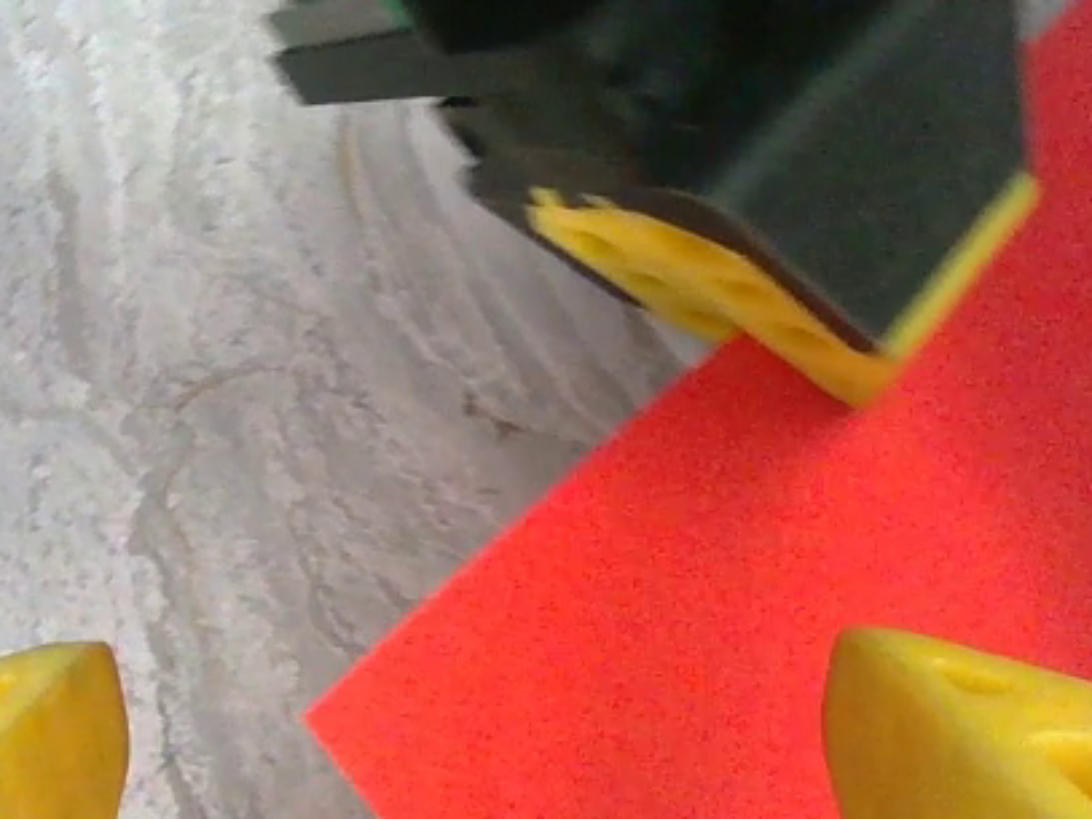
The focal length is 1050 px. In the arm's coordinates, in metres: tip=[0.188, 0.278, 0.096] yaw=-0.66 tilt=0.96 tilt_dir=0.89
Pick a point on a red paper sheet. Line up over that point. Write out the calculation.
Red paper sheet: pixel (583, 734)
Where the gripper would land: (467, 743)
Offset right in the image ≈ 0.015 m
Offset up in the image ≈ 0.002 m
Image right, in the arm's axes = (cos(yaw), sin(yaw)) = (cos(-0.66), sin(-0.66)) = (0.790, -0.613)
Image up, in the arm's axes = (-sin(yaw), cos(yaw)) = (0.613, 0.790)
Move = offset right * image right + offset up * image up = 0.015 * (0.790, -0.613) + 0.002 * (0.613, 0.790) = (0.013, -0.008) m
New position = tip + move = (0.188, 0.278) + (0.013, -0.008) = (0.201, 0.270) m
Length of the move = sqrt(0.013^2 + (-0.008)^2) = 0.015 m
Lined up before moving (within 0.02 m)? 0.015 < 0.02, so yes
